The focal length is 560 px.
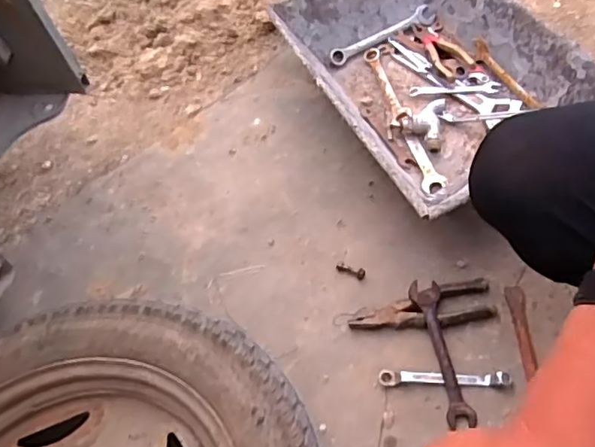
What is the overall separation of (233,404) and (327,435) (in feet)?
0.40

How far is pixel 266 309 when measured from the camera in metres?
0.70

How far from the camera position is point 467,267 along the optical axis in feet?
2.17

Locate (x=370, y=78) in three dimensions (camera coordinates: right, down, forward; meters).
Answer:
(0.113, -0.224, 0.840)

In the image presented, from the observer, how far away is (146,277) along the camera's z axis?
771 millimetres

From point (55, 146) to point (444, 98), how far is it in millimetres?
599

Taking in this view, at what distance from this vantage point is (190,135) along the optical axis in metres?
0.88

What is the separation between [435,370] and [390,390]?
0.174 ft

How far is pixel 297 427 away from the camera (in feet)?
1.79

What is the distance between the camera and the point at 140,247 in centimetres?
80.0

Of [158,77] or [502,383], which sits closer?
[502,383]

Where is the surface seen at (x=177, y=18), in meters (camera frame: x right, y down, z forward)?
(-0.216, -0.378, 1.043)

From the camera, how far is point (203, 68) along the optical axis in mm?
963

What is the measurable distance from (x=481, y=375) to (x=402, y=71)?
0.47 m

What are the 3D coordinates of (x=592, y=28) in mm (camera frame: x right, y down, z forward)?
(475, -311, 805)

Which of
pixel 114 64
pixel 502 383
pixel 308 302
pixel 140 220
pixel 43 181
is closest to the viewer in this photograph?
pixel 502 383

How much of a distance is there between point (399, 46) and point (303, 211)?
0.33 m

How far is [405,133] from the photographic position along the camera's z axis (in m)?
0.75

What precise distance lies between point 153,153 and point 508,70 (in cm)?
54.1

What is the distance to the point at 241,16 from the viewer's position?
94.8 cm

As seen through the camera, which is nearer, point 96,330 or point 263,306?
point 96,330

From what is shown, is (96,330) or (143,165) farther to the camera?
(143,165)

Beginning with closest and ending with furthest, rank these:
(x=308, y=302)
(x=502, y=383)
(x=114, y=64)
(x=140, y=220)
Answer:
(x=502, y=383)
(x=308, y=302)
(x=140, y=220)
(x=114, y=64)
